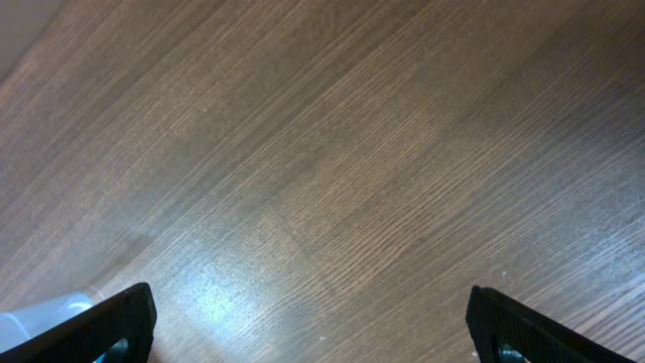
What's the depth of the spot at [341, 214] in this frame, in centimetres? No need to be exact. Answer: 27 centimetres
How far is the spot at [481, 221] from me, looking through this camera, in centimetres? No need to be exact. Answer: 25 centimetres
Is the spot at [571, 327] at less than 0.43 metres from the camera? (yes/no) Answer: yes
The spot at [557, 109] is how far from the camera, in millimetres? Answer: 240 millimetres
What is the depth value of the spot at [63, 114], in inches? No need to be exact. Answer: 13 inches
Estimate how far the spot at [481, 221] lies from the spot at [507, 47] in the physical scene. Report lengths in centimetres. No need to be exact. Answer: 13 centimetres
